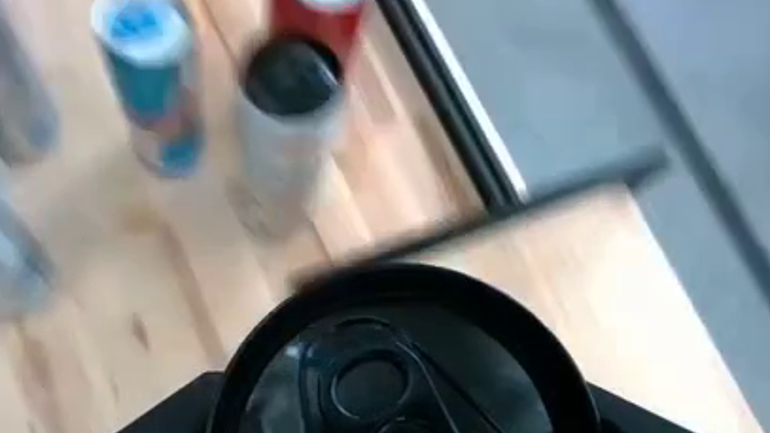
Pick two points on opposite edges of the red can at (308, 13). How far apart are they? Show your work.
Real size ≈ 5.7 cm
Edge pixels: (271, 13), (362, 13)
Size in pixels = 362 - 271 = 91 px
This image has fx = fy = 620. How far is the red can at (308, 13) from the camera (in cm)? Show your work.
Distance = focal length * real size / size in pixels = 620 * 5.7 / 91 = 38.8 cm
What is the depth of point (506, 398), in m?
0.090
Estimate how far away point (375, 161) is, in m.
0.483
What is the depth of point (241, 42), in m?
0.495
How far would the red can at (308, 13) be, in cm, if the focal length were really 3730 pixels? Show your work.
Distance = focal length * real size / size in pixels = 3730 * 5.7 / 91 = 233.6 cm
